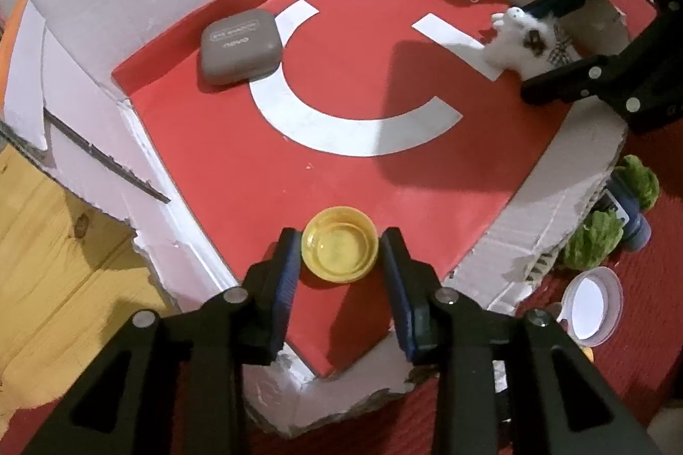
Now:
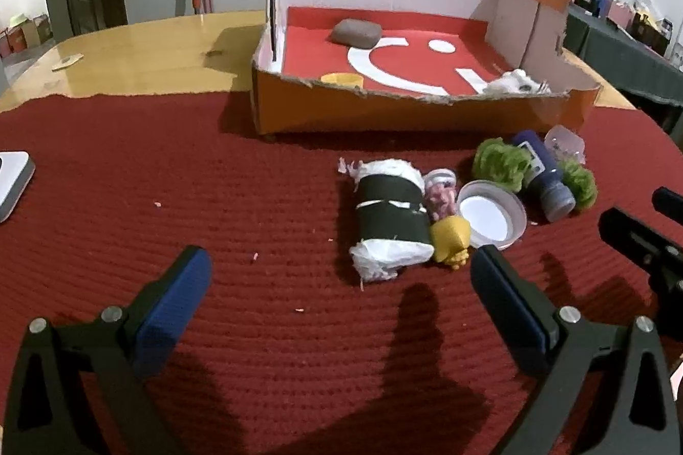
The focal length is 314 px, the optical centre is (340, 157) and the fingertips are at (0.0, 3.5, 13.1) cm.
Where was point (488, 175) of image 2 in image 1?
[586, 267]
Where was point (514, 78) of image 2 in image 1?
[513, 28]
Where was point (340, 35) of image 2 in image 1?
[221, 73]
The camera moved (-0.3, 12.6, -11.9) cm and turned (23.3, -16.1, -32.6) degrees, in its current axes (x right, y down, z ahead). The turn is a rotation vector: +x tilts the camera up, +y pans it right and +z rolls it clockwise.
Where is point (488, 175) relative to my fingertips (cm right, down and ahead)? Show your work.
Same point in image 1: (586, 267)
Lens distortion: too large to triangulate
Depth ≈ 15.8 cm
Right of the camera ≈ 8.1 cm
Down from the camera ≈ 1.0 cm
Offset = (right, down, depth) - fingertips = (8.1, 1.0, 15.8) - (0.0, 3.5, 13.1) = (8.1, -2.5, 2.7) cm
Between the fingers? no
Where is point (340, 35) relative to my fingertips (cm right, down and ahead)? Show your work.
Same point in image 1: (221, 73)
Lens distortion: small
Corrected for the turn = (221, 73) rotated by (-23.3, 16.1, 32.6) degrees = (338, 176)
Parallax in y = 176 - 35 = 141 px
Pixels from centre = 176 - 157 = 19 px
Depth = (focal length · move down - pixels from centre · move ahead) / parallax = (314 · 12.6 - 19 · (-11.9)) / 141 = (3956.4 - (-226.1)) / 141 = 4182.5 / 141 = 29.7 cm
Right of the camera ≈ 0.0 cm
Down from the camera ≈ -12.2 cm
Offset = (right, down, depth) - fingertips = (0.0, -12.2, 29.7) - (0.0, 3.5, 13.1) = (0.0, -15.7, 16.6) cm
Between the fingers? no
